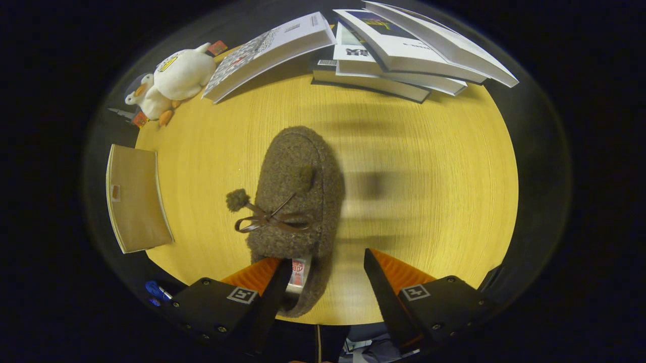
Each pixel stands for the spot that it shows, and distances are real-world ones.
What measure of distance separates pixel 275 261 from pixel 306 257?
0.027m

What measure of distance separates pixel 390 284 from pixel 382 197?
0.134m

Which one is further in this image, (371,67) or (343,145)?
(343,145)

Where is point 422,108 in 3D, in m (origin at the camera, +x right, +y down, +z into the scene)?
(0.144, -0.139, 0.192)

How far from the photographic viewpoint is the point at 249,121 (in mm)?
219

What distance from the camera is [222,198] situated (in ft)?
0.737

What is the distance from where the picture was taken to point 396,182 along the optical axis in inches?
7.80

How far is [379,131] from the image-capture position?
200 mm

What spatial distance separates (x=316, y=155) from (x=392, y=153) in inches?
4.28

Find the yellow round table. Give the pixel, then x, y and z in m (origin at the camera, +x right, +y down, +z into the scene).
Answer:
(429,176), at (0.137, -0.018, 0.193)

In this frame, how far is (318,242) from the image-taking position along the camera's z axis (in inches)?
5.34

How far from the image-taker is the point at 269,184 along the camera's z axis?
141 millimetres

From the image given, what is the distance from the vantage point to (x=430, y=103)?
190 millimetres

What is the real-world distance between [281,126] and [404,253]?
26.9 cm

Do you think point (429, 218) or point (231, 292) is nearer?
point (231, 292)

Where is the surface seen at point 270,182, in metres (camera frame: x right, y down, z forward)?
(-0.051, -0.006, 0.142)

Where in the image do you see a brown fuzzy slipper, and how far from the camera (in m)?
(295, 201), 0.138 m

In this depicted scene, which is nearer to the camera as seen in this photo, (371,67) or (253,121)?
(371,67)

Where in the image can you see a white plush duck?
[174, 80]

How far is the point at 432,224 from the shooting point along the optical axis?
0.192m
